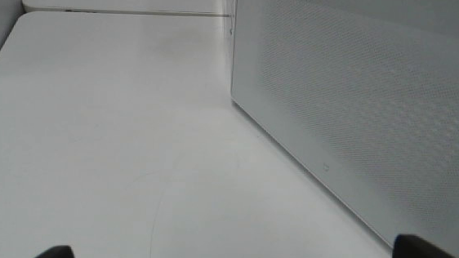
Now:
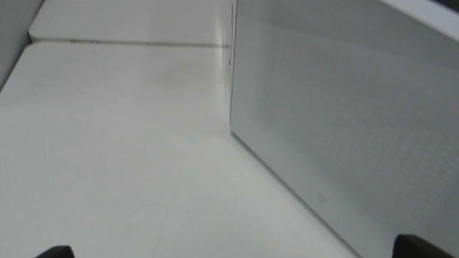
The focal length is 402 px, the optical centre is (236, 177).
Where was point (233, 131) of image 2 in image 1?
[234, 101]
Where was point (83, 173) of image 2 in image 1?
[82, 146]
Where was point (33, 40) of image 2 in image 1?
[27, 10]
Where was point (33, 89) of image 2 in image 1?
[28, 60]
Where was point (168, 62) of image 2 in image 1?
[167, 31]
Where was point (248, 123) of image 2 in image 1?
[250, 93]
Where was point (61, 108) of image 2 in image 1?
[58, 79]
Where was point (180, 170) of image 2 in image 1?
[180, 142]
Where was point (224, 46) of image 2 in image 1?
[224, 15]
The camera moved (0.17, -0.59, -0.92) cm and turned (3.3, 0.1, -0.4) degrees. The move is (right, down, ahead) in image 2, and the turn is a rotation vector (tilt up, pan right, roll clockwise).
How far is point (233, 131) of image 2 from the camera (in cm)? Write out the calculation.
In image 1: (234, 101)
Lens distortion: small
Without the rotation = (234, 101) rotated by (-3.3, -0.1, 0.4) degrees = (234, 125)
Shift in y = 125 − 131 = -6 px, too small to triangulate
Depth by eye ≈ 57.0 cm
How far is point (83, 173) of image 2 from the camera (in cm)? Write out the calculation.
In image 1: (82, 146)
Lens distortion: small
Without the rotation = (82, 146) rotated by (-3.3, -0.1, 0.4) degrees = (82, 168)
Shift in y = 168 − 173 = -5 px, too small to triangulate
Depth by eye ≈ 51.4 cm
